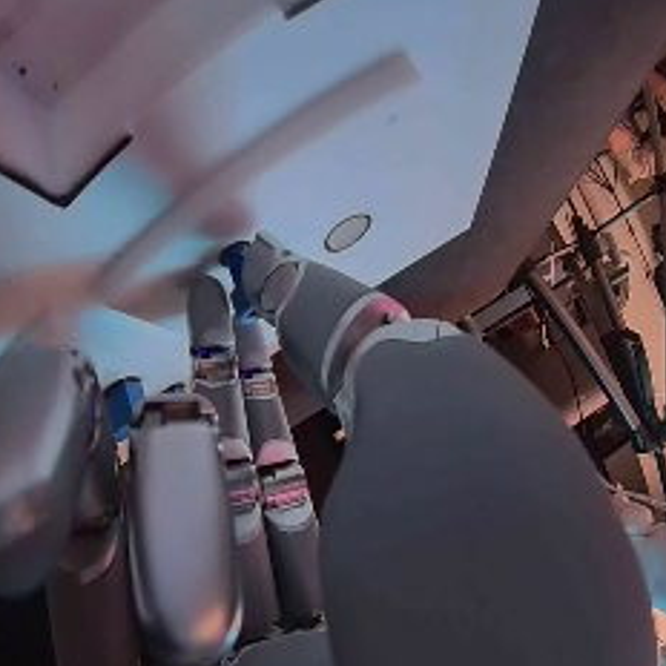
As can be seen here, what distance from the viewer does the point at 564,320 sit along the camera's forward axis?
1.919 ft

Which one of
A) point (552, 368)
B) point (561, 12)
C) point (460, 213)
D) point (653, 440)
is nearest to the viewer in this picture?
point (561, 12)

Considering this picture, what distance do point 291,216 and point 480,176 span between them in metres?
0.12

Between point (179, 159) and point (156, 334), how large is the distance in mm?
79

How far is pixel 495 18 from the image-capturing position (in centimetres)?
10.2

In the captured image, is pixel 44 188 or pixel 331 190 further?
pixel 331 190

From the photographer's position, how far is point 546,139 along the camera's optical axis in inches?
7.92

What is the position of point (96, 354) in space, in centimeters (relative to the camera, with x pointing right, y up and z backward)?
(-9.5, -0.4, -13.9)

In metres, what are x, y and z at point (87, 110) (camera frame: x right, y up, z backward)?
(-0.039, 0.030, -0.053)

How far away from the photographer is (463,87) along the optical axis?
0.13 m

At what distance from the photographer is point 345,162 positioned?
0.419ft

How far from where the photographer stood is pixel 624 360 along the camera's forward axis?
1.975ft

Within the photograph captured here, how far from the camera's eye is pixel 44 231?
0.274ft

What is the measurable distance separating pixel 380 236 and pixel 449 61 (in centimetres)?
9.2

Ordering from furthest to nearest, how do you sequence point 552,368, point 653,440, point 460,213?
point 552,368 → point 653,440 → point 460,213

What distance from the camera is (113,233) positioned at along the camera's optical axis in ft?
0.33

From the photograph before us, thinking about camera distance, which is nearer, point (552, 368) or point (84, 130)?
point (84, 130)

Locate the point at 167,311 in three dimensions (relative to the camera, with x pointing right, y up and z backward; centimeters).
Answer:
(-6.5, 0.8, -14.6)

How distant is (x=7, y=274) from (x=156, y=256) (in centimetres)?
4.6

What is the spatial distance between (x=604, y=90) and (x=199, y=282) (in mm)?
226

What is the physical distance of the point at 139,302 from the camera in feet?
0.43

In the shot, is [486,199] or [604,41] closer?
[604,41]

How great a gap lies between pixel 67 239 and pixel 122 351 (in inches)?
2.58
